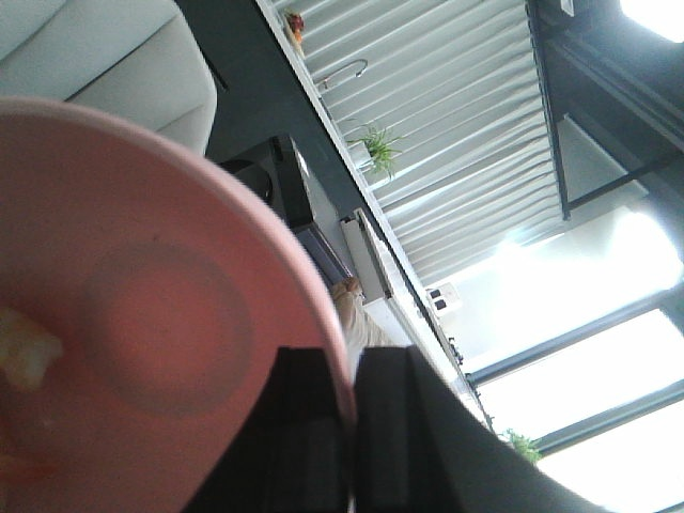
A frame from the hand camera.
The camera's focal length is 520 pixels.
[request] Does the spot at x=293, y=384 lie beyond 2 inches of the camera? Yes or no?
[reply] Yes.
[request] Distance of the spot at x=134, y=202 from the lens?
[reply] The range from the camera to the spot at x=134, y=202 is 5.2 inches.
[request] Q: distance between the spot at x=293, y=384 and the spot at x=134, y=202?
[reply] The distance from the spot at x=293, y=384 to the spot at x=134, y=202 is 2.6 inches.
